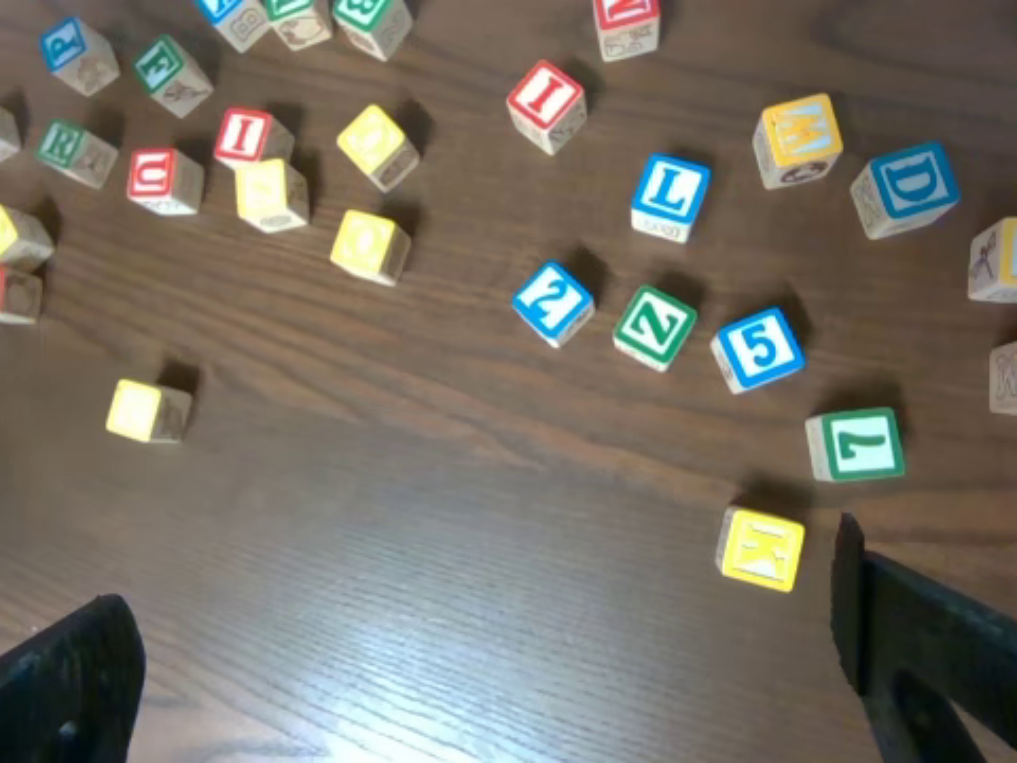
- How wide do my fingers need to spread to hold the blue-lettered cube at [674, 181]? Report lengths in inches.
- Around 1.2 inches.
- Compute the depth of the yellow cube at [759, 547] in camera coordinates. Report lengths in inches.
- Around 12.0 inches.
